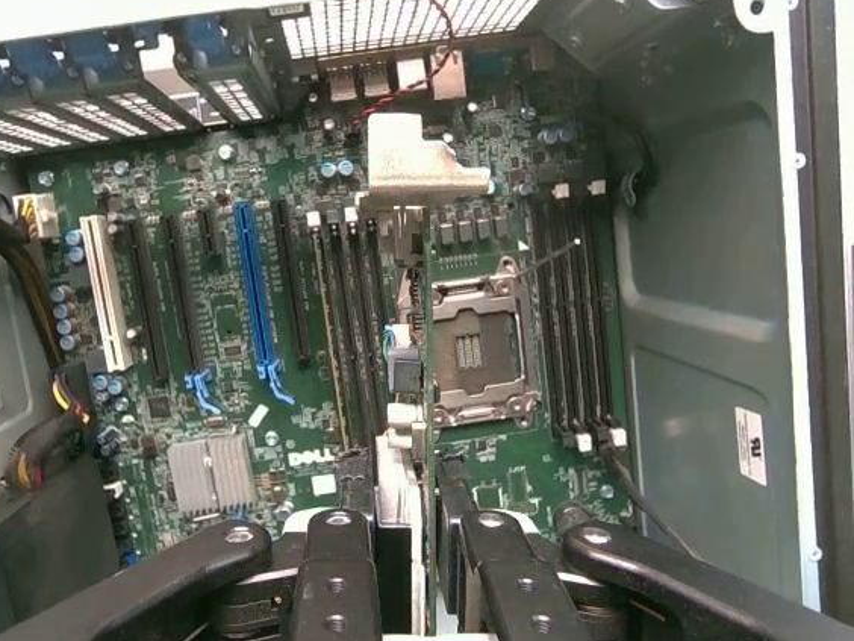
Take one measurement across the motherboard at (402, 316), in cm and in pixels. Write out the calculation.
Physical size ~ 30.5 cm
Opposite edges: (92, 377), (614, 275)
Apparent size = sqrt((614 - 92)**2 + (377 - 275)**2) = 532 px
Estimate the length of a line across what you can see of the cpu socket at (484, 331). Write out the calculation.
Physical size ~ 8.3 cm
Opposite edges: (482, 277), (488, 419)
Apparent size = sqrt((488 - 482)**2 + (419 - 277)**2) = 142 px
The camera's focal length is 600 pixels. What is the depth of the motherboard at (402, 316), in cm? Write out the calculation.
Distance = focal length * physical size / apparent size = 600 * 30.5 / 532 = 34.4 cm
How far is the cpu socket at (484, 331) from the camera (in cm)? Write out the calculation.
Distance = focal length * physical size / apparent size = 600 * 8.3 / 142 = 35.1 cm
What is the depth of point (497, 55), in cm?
32.2
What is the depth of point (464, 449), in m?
0.353
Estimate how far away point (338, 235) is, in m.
0.330
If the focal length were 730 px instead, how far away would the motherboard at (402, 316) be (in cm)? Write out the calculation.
Distance = focal length * physical size / apparent size = 730 * 30.5 / 532 = 41.9 cm
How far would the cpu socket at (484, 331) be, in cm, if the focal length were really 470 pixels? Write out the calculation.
Distance = focal length * physical size / apparent size = 470 * 8.3 / 142 = 27.5 cm
